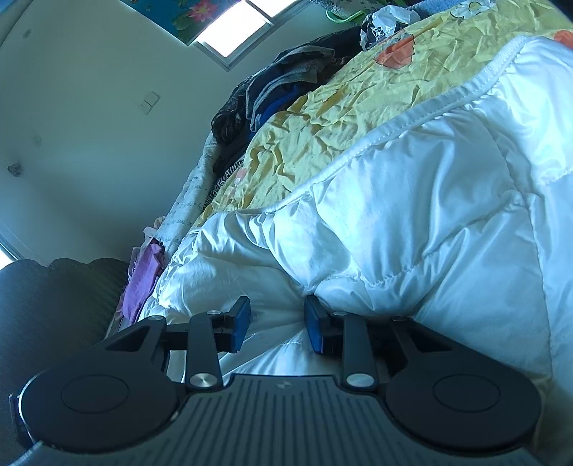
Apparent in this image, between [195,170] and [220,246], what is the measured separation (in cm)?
117.1

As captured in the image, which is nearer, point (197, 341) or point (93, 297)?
point (197, 341)

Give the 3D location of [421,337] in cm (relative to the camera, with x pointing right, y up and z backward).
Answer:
(4.7, -3.2, -7.7)

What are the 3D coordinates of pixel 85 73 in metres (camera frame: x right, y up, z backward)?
(-1.564, 1.322, -1.346)

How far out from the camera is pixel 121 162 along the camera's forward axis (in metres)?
1.739

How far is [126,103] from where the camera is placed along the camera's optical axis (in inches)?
62.02

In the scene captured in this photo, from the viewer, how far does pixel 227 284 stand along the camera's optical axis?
0.137 meters

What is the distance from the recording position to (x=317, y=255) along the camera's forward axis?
12.4 centimetres

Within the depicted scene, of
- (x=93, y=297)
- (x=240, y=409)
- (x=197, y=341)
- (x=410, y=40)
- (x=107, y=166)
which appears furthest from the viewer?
(x=107, y=166)

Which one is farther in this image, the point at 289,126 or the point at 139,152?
the point at 139,152

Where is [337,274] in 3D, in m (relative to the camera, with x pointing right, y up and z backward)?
(0.025, -0.015, -0.119)

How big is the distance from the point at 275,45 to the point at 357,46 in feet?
4.528

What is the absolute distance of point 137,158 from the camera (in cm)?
176.4

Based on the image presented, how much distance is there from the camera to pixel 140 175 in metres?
1.821

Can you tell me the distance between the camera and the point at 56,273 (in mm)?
1300

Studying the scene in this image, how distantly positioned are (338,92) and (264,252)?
1.174 ft

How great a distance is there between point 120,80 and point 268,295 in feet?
7.245

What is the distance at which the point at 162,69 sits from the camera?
60.69 inches

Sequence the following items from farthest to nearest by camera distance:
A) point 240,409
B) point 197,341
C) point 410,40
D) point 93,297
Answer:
point 93,297, point 410,40, point 197,341, point 240,409

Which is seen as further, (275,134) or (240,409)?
(275,134)

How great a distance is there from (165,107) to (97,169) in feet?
2.425

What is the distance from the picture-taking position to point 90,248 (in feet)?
6.255

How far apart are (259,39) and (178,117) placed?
34.17 inches
